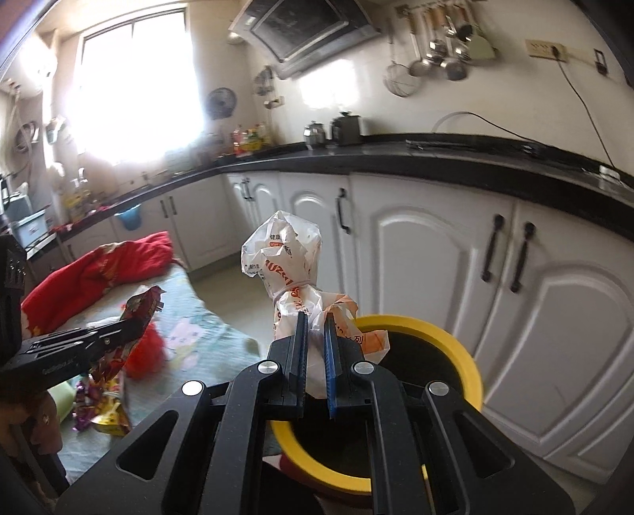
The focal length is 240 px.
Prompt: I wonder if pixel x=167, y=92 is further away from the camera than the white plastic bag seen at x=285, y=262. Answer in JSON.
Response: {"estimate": true}

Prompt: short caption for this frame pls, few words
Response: Gripper holding plastic bag over bin

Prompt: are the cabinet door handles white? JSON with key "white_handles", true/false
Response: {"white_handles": false}

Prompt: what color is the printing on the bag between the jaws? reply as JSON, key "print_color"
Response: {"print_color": "orange"}

